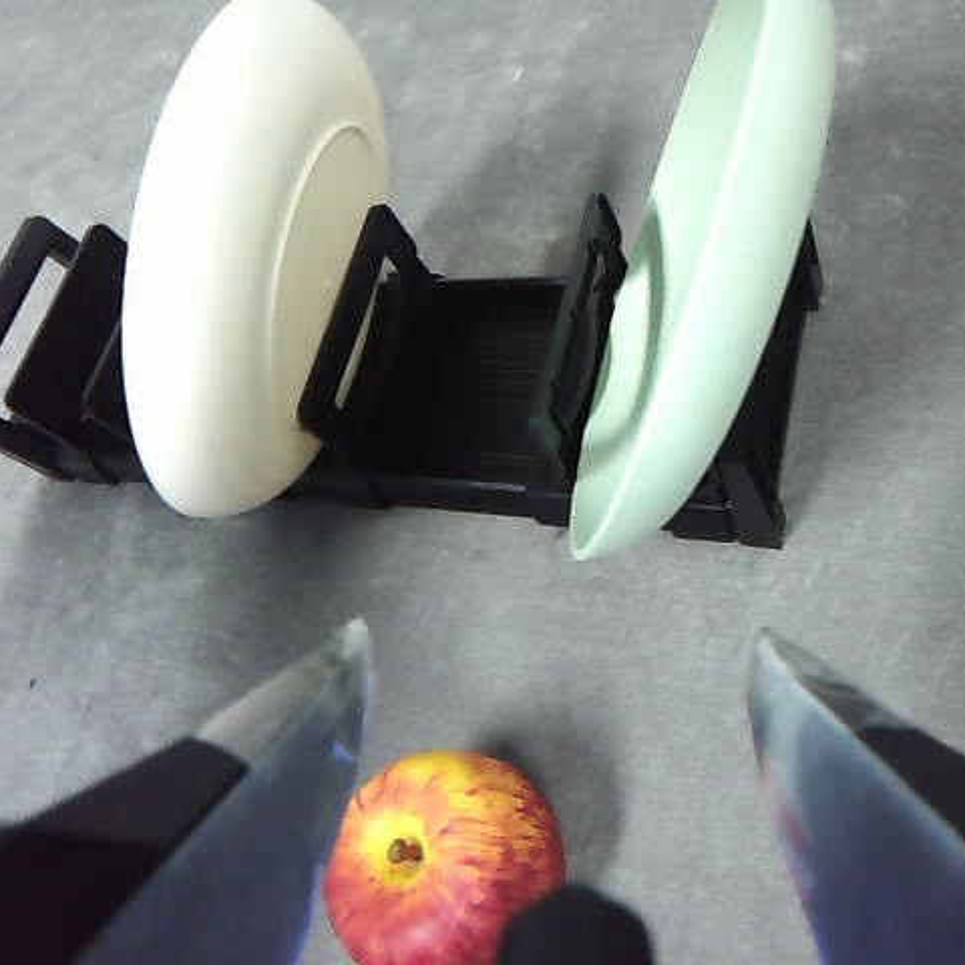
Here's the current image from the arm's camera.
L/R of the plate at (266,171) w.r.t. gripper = Left.
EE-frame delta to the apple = 0.033 m left, 0.127 m down, 0.098 m forward.
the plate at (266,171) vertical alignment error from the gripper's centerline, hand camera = 0.060 m up.
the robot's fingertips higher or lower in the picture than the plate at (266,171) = Lower.
